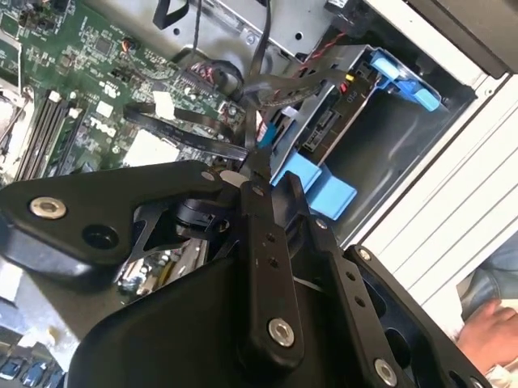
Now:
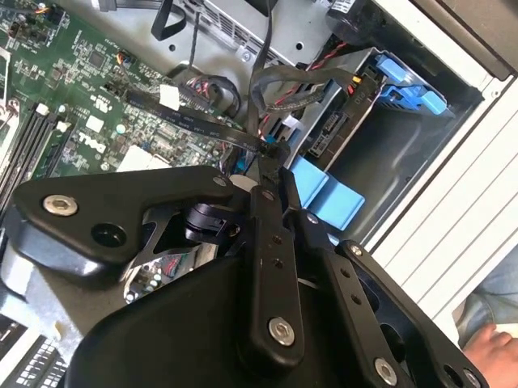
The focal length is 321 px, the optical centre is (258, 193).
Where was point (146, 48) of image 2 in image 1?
[150, 32]
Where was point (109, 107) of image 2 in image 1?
[117, 93]
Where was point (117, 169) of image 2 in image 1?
[127, 153]
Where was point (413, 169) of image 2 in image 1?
[405, 163]
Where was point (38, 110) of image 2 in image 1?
[50, 97]
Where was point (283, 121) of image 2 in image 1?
[283, 111]
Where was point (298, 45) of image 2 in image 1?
[297, 35]
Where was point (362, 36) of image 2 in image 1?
[358, 30]
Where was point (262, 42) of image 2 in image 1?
[261, 32]
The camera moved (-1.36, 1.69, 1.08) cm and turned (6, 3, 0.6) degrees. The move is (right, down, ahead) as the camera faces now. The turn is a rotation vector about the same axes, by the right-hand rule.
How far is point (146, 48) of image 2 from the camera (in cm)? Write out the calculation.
In image 1: (150, 32)
Lens distortion: small
Without the rotation = (150, 32) rotated by (-6, -3, -0.6) degrees = (135, 71)
Disparity in y = 71 − 48 = 23 px
Pixels from centre = 71 − 193 = -122 px
Depth = (focal length × move down − pixels from centre × move ahead) / disparity = (321 × 1.69 − (-122) × 1.08) / 23 = (542.49 − (-131.76)) / 23 = 674.25 / 23 = 29.3 cm
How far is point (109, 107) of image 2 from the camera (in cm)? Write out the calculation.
In image 1: (117, 93)
Lens distortion: small
Without the rotation = (117, 93) rotated by (-6, -3, -0.6) degrees = (100, 128)
Disparity in y = 128 − 107 = 21 px
Pixels from centre = 128 − 193 = -65 px
Depth = (focal length × move down − pixels from centre × move ahead) / disparity = (321 × 1.69 − (-65) × 1.08) / 21 = (542.49 − (-70.2)) / 21 = 612.69 / 21 = 29.2 cm
